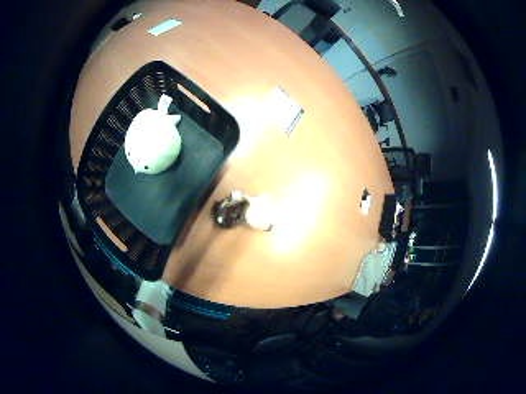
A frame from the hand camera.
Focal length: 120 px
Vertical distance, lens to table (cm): 34
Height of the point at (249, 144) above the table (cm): 0
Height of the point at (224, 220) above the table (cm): 8
